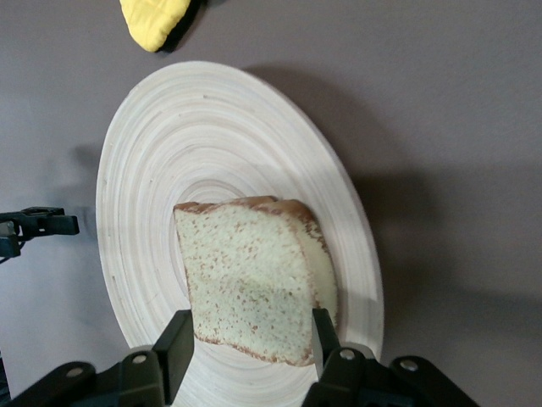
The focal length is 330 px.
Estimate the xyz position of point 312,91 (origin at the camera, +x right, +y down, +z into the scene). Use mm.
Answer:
(25, -72, 210)

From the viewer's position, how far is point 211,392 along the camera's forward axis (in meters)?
0.278

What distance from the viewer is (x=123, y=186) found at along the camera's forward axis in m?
0.309

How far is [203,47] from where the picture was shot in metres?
0.262

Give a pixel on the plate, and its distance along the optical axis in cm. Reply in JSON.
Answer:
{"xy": [170, 144], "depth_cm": 26.9}

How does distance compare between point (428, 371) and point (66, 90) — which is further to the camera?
point (66, 90)

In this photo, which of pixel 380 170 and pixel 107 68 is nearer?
pixel 380 170

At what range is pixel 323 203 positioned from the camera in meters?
0.179

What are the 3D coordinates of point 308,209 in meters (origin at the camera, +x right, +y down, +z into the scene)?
(0.021, 0.002, 0.192)

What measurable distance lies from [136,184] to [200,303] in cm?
13.0

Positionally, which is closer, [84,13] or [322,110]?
[322,110]

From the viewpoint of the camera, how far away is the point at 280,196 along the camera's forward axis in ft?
0.699

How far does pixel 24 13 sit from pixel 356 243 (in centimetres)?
58.7

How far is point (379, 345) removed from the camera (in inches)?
6.48

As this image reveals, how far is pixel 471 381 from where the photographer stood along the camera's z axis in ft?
0.588

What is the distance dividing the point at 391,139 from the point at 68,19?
1.389 feet

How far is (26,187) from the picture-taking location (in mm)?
595

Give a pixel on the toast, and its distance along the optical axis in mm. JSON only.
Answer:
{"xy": [255, 281], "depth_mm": 207}

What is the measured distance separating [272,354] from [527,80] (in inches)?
7.79
